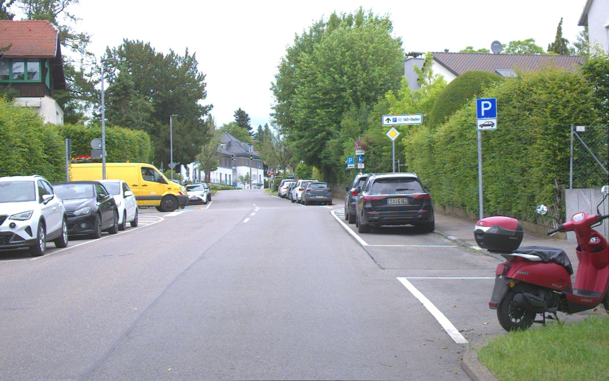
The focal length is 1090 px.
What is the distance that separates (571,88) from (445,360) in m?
14.3

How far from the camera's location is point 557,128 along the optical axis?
2198cm

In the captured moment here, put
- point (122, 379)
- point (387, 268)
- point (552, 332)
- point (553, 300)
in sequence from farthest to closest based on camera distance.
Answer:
1. point (387, 268)
2. point (553, 300)
3. point (552, 332)
4. point (122, 379)

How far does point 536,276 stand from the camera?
33.2 ft

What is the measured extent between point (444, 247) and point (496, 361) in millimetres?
14059

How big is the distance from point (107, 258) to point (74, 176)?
21.7 m

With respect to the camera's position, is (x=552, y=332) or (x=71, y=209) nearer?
(x=552, y=332)

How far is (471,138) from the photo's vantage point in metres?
30.7

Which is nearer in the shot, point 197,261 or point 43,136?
point 197,261

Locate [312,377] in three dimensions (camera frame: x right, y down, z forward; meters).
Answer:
(0.08, 1.46, 8.36)

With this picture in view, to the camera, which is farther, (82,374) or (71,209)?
(71,209)

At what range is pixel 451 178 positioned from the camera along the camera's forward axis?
3689 cm

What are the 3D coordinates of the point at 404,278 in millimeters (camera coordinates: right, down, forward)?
(1446, 1301, 15431)

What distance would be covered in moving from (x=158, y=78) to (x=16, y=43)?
45.5 ft

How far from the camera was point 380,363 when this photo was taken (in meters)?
9.08

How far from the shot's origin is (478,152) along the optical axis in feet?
97.6

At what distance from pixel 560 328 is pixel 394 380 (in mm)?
2234

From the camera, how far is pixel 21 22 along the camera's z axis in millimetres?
69681

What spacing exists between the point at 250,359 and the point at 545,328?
10.0 feet

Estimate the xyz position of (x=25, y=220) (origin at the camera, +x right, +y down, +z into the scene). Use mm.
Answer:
(-4951, 594, 19460)

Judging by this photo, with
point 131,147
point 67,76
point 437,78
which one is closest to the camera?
point 131,147

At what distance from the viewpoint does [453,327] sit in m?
10.9

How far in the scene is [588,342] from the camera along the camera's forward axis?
353 inches
